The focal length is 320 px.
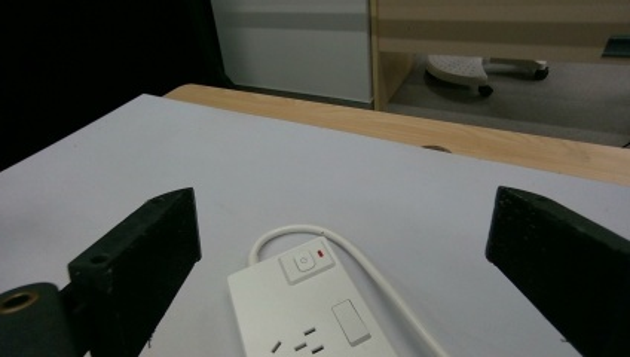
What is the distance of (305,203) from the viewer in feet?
1.109

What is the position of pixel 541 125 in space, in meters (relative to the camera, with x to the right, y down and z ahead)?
(0.992, -0.229, 1.400)

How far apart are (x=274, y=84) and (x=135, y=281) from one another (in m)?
1.789

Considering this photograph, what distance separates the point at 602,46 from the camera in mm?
1101

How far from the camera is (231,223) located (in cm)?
32.8

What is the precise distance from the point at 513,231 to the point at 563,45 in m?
1.434

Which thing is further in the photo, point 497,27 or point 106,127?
point 497,27

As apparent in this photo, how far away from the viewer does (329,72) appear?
5.185ft

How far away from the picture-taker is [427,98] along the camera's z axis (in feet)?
5.635

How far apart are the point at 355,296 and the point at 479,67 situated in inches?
72.05

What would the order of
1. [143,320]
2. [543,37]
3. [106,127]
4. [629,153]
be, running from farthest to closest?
[543,37] → [106,127] → [629,153] → [143,320]

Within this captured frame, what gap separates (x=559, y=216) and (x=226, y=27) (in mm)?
1858

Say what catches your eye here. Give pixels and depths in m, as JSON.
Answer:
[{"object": "power strip", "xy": [312, 313], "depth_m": 0.219}]

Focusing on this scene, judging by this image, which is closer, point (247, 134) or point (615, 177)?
point (615, 177)

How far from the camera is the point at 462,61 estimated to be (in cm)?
177.7

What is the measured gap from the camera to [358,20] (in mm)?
1373

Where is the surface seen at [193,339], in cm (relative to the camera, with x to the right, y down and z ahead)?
(-9.0, 12.1, 24.1)

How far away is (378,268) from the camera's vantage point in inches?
10.50
